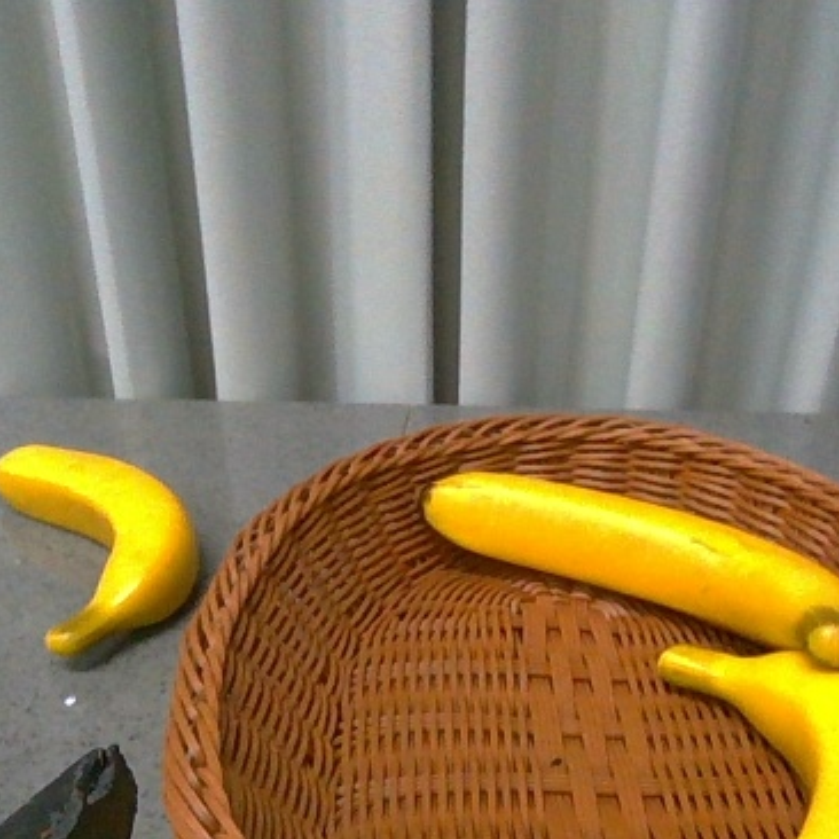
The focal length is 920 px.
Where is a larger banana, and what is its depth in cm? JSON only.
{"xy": [681, 560], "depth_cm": 36.1}
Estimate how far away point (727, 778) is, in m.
0.305
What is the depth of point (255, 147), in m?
0.576
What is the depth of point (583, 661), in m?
0.360
